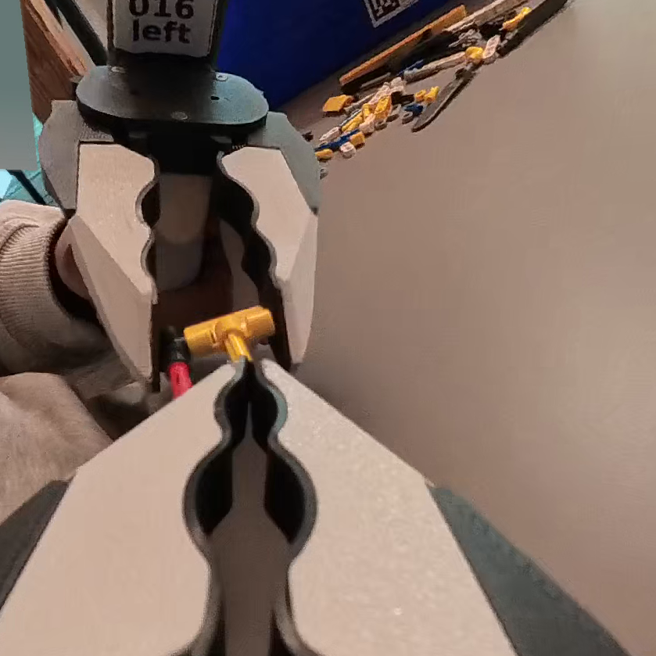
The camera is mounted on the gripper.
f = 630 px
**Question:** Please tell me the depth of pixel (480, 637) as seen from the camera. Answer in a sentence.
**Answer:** The range from the camera to pixel (480, 637) is 7.0 centimeters.

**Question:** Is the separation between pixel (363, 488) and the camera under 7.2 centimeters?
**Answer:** No.

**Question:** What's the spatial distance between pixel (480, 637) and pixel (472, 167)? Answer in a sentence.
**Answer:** As the crow flies, pixel (480, 637) to pixel (472, 167) is 31.6 centimeters.

